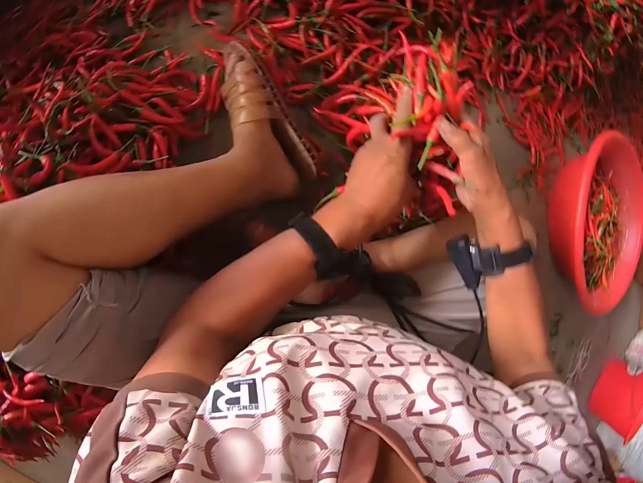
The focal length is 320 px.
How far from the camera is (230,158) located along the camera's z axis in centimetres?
37.5

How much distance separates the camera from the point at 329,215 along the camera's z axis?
327 mm

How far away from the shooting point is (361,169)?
348 millimetres

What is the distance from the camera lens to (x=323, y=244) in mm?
313

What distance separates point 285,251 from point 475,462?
24.0cm

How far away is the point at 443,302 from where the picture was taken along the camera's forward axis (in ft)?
1.455

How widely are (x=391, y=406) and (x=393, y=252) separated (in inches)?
12.22

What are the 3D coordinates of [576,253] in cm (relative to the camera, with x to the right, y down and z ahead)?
(53.1, 2.4, 50.5)

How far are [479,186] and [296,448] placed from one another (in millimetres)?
300

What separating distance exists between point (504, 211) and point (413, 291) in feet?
0.589

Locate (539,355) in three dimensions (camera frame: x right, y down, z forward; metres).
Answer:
(0.249, 0.129, 0.283)

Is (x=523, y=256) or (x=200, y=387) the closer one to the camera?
(x=200, y=387)

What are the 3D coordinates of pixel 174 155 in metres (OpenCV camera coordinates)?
(-0.217, -0.128, 0.427)

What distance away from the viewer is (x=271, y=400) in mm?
179

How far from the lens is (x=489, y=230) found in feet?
1.073

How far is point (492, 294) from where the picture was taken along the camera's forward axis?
0.341m

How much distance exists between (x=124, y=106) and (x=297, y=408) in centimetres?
43.5

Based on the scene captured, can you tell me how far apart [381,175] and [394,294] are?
18.7cm

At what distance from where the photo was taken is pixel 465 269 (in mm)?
383
